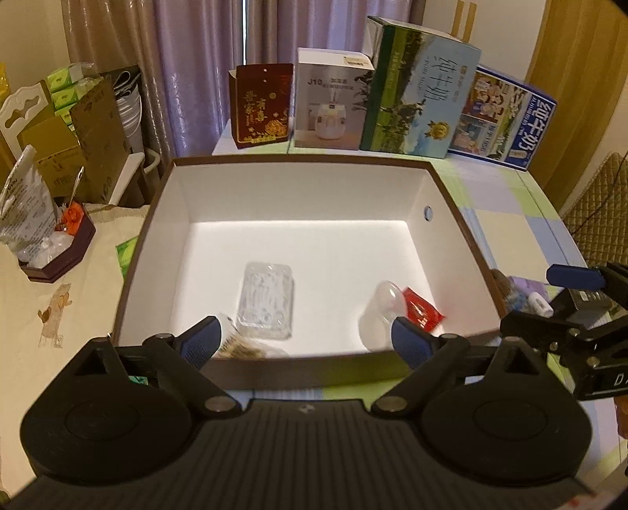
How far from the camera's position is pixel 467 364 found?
0.256 ft

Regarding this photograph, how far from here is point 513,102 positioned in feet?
1.576

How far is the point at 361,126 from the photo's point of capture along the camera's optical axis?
532 millimetres

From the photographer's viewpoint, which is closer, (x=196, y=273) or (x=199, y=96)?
(x=196, y=273)

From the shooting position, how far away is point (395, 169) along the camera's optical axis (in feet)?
1.205

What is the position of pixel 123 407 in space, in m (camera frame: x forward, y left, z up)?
(0.050, 0.042, -0.037)

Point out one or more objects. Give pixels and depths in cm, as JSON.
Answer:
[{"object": "open box", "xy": [298, 158], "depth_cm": 35.0}, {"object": "packet", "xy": [239, 345], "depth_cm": 28.2}]

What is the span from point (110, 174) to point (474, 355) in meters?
1.217

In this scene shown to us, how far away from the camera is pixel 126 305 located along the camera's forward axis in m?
0.208

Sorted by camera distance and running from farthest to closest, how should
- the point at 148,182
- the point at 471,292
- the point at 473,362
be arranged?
the point at 148,182 → the point at 471,292 → the point at 473,362

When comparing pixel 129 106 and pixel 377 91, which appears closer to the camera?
pixel 377 91

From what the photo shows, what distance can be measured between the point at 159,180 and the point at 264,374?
5.054 ft

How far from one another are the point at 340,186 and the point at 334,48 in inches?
45.43

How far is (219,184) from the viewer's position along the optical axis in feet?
1.196

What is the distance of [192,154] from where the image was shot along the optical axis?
61.41 inches

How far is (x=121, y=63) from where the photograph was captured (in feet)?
3.577

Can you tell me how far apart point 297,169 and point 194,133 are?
4.536 ft

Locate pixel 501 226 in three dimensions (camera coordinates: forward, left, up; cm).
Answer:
(46.9, -37.1, 4.3)
